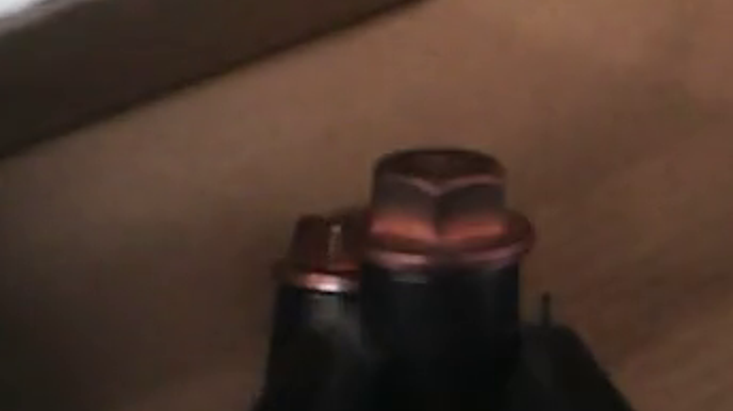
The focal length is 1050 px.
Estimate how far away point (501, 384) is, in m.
0.108
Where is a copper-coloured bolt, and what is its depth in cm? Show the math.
Position in the image: (437, 207)
Endpoints: (371, 209), (508, 209)
Size in the image = 508 - 371 = 137 px
Physical size ~ 1.4 cm
Depth = focal length * physical size / size in the image = 1050 * 1.4 / 137 = 10.7 cm
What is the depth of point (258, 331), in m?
0.150
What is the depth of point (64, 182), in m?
0.148
